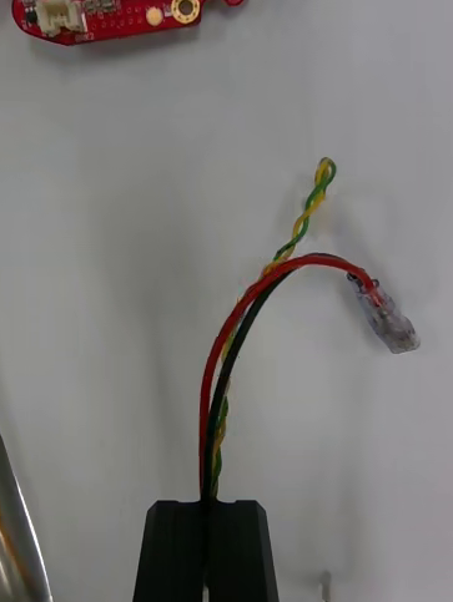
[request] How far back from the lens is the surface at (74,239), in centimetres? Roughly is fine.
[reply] around 13cm
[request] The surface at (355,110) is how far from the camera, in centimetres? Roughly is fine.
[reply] around 11cm
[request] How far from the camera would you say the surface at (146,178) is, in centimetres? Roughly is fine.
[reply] around 12cm
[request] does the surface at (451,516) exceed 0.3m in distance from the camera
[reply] no
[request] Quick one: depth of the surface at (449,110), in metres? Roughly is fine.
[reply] around 0.11m
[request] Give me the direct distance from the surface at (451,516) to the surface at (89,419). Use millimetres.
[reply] around 114mm
